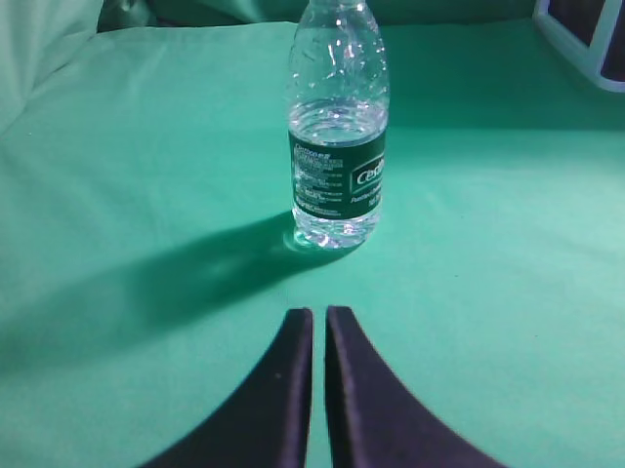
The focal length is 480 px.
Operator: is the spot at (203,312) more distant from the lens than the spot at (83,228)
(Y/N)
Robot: N
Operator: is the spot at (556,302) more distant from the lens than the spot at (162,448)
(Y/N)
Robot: Y
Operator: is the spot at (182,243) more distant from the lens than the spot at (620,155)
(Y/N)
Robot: N
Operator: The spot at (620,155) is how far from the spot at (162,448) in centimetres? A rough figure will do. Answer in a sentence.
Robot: The distance from the spot at (162,448) to the spot at (620,155) is 40 cm.
